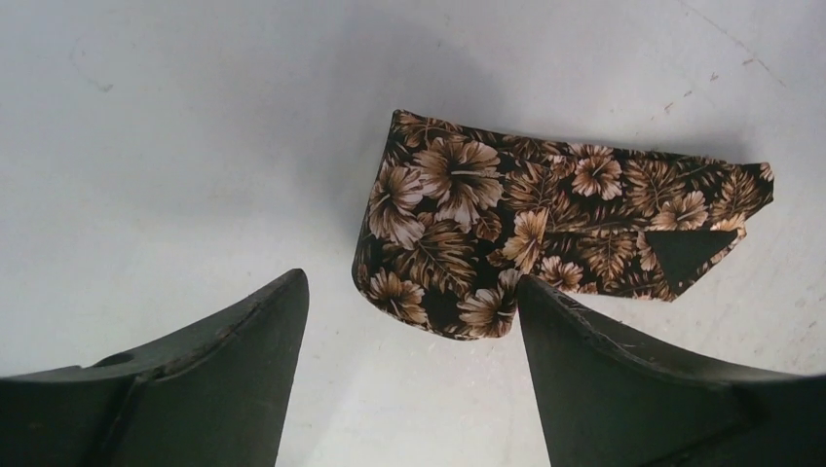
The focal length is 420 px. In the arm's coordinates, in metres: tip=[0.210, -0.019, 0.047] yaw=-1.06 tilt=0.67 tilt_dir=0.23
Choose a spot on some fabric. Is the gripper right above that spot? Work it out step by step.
Fabric: pixel (497, 206)
Spot straight below the gripper: (409, 284)
Error right in the picture ≈ 0.026 m
Error up in the picture ≈ 0.029 m
Picture right, in the arm's axes = (cos(yaw), sin(yaw)) = (cos(-1.06), sin(-1.06)) = (0.489, -0.872)
Picture up, in the arm's axes = (-sin(yaw), cos(yaw)) = (0.872, 0.489)
Move = error right · picture right + error up · picture up = 0.026 · (0.489, -0.872) + 0.029 · (0.872, 0.489) = (0.038, -0.008) m
Target = tip + move = (0.210, -0.019) + (0.038, -0.008) = (0.248, -0.027) m
Distance to move = √(0.038² + (-0.008)²) = 0.039 m
Lined up (within 0.02 m)? 0.039 ≥ 0.02, so no
